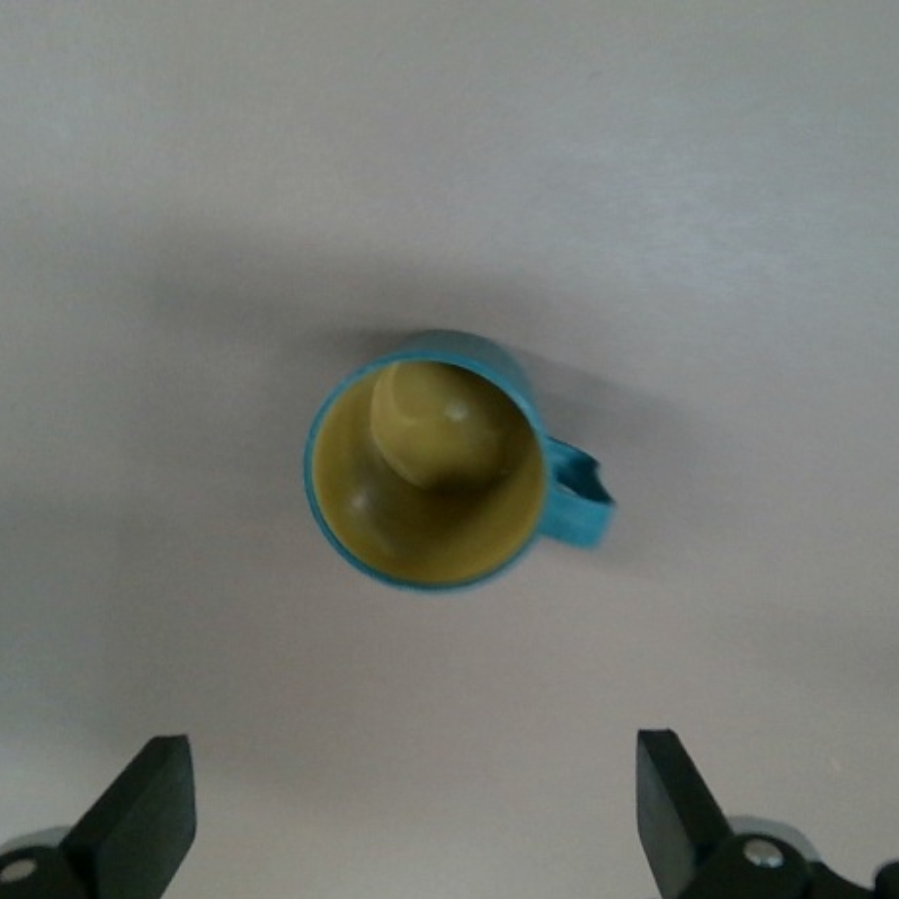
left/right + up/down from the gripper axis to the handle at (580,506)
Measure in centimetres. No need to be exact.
6 centimetres to the right / 3 centimetres up
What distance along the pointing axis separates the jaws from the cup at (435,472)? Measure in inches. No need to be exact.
7 inches
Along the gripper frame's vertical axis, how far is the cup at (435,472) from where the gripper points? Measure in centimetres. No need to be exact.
4 centimetres up
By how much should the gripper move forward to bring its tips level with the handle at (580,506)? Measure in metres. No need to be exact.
0.13 metres
